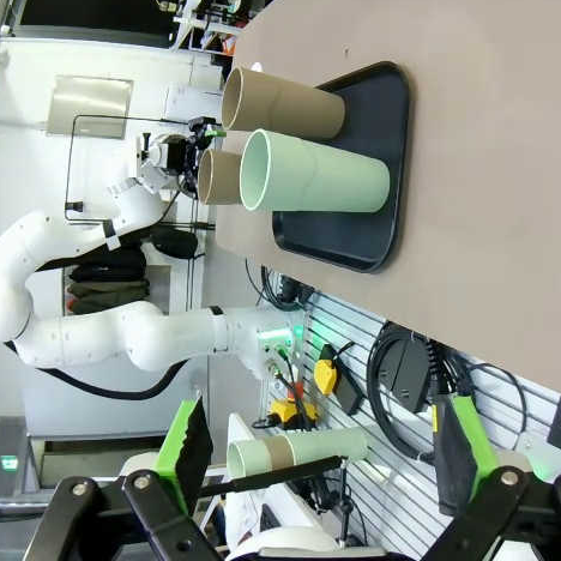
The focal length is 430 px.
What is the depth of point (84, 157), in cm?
353.5
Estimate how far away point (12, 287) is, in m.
0.721
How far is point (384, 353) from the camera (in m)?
0.717
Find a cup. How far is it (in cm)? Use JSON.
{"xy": [290, 174], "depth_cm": 42.3}
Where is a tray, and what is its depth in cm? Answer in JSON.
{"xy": [356, 242], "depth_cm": 55.8}
